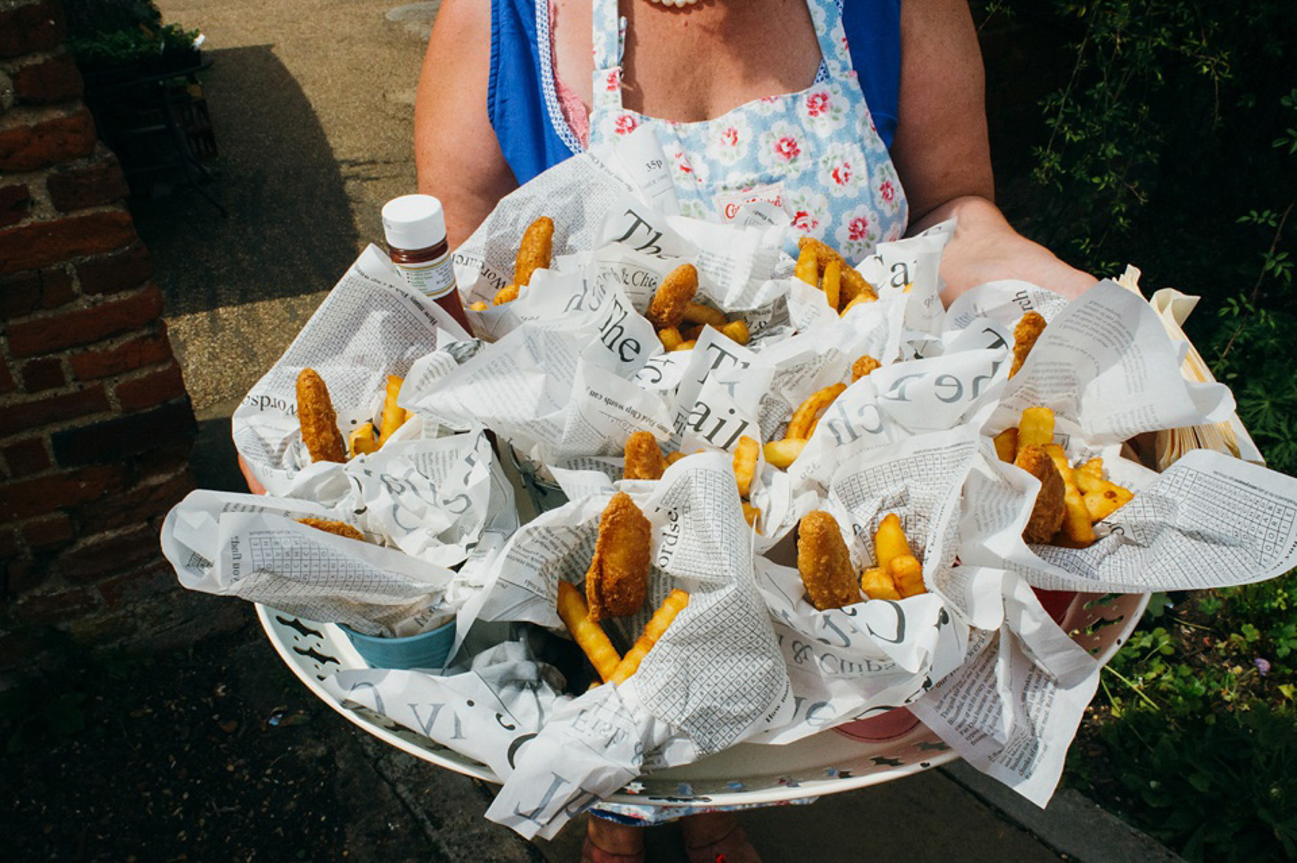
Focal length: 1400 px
| distance the battered fish piece at (x=619, y=561) to the vinegar bottle at (x=423, y=250) | 269 mm |
| depth reading for the red brick at (x=85, y=324) | 1510 mm |
| the vinegar bottle camera distance | 988 mm |
| the chunky chip at (x=650, y=635) depth | 881 mm |
| distance camera to the newspaper cone wrapper at (x=668, y=686) | 846 mm |
